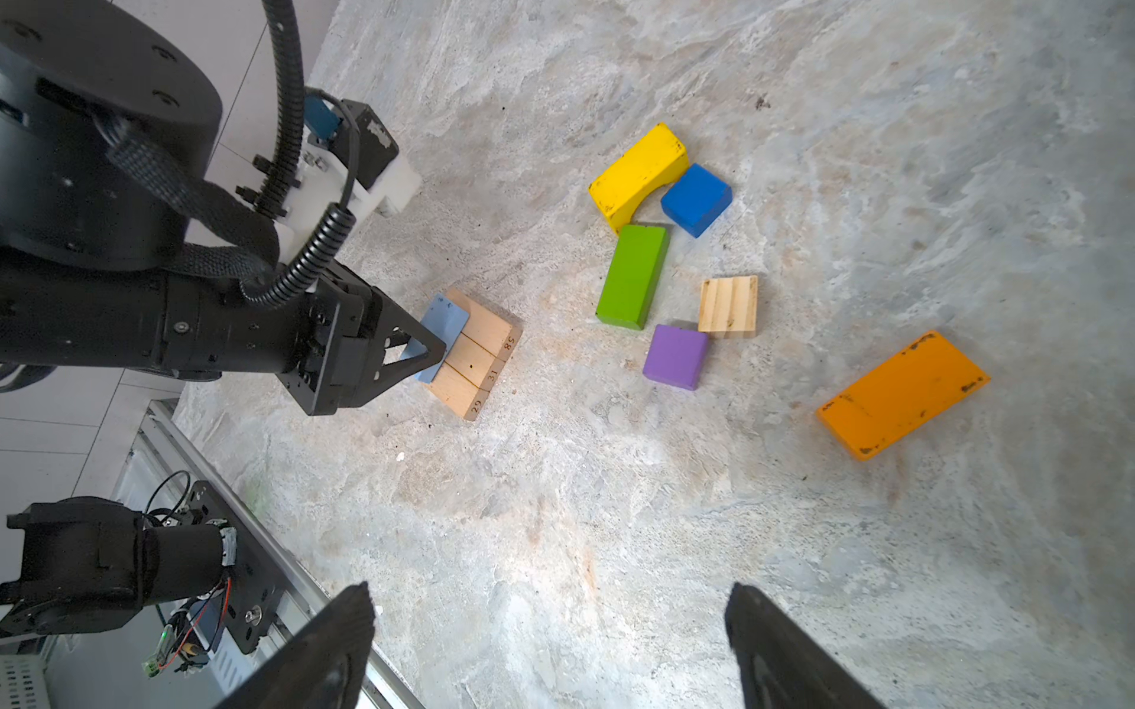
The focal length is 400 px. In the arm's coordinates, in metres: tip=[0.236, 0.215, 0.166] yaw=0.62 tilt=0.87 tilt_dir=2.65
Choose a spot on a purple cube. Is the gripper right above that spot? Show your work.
Purple cube: at (675, 356)
Spot straight below the gripper: (669, 550)
Offset right in the picture: about 0.017 m
Offset up in the picture: about 0.100 m
Picture right, in the arm's axes = (cos(yaw), sin(yaw)) = (cos(0.62), sin(0.62)) = (0.814, 0.581)
Picture up, in the arm's axes = (-sin(yaw), cos(yaw)) = (-0.581, 0.814)
Move = offset right * picture right + offset up * picture up = 0.017 * (0.814, 0.581) + 0.100 * (-0.581, 0.814) = (-0.044, 0.091) m
Goal = tip + move = (0.236, 0.215) + (-0.044, 0.091) = (0.192, 0.306) m
Length of the move = sqrt((-0.044)^2 + 0.091^2) = 0.101 m
Lined up (within 0.02 m)? 0.101 >= 0.02, so no
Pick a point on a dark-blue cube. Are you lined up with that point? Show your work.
Dark-blue cube: at (696, 198)
Spot straight below the gripper: (669, 550)
Offset right in the picture: about 0.039 m
Offset up in the picture: about 0.190 m
Picture right, in the arm's axes = (cos(yaw), sin(yaw)) = (cos(0.62), sin(0.62)) = (0.814, 0.581)
Picture up, in the arm's axes = (-sin(yaw), cos(yaw)) = (-0.581, 0.814)
Move = offset right * picture right + offset up * picture up = 0.039 * (0.814, 0.581) + 0.190 * (-0.581, 0.814) = (-0.079, 0.177) m
Goal = tip + move = (0.236, 0.215) + (-0.079, 0.177) = (0.157, 0.392) m
Length of the move = sqrt((-0.079)^2 + 0.177^2) = 0.194 m
Lined up (within 0.02 m)? 0.194 >= 0.02, so no
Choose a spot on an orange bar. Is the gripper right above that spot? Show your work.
Orange bar: at (903, 393)
Spot straight below the gripper: (669, 550)
Offset right in the picture: about 0.113 m
Offset up in the picture: about 0.068 m
Picture right, in the arm's axes = (cos(yaw), sin(yaw)) = (cos(0.62), sin(0.62)) = (0.814, 0.581)
Picture up, in the arm's axes = (-sin(yaw), cos(yaw)) = (-0.581, 0.814)
Move = offset right * picture right + offset up * picture up = 0.113 * (0.814, 0.581) + 0.068 * (-0.581, 0.814) = (0.052, 0.121) m
Goal = tip + move = (0.236, 0.215) + (0.052, 0.121) = (0.288, 0.336) m
Length of the move = sqrt(0.052^2 + 0.121^2) = 0.132 m
Lined up (within 0.02 m)? 0.132 >= 0.02, so no
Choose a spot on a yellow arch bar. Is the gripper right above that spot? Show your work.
Yellow arch bar: at (639, 172)
Spot straight below the gripper: (669, 550)
Offset right in the picture: about 0.009 m, ignoring height (the point only appears left of the landing spot because of the viewpoint)
Offset up in the picture: about 0.210 m
Picture right, in the arm's axes = (cos(yaw), sin(yaw)) = (cos(0.62), sin(0.62)) = (0.814, 0.581)
Picture up, in the arm's axes = (-sin(yaw), cos(yaw)) = (-0.581, 0.814)
Move = offset right * picture right + offset up * picture up = 0.009 * (0.814, 0.581) + 0.210 * (-0.581, 0.814) = (-0.115, 0.176) m
Goal = tip + move = (0.236, 0.215) + (-0.115, 0.176) = (0.121, 0.391) m
Length of the move = sqrt((-0.115)^2 + 0.176^2) = 0.210 m
Lined up (within 0.02 m)? 0.210 >= 0.02, so no
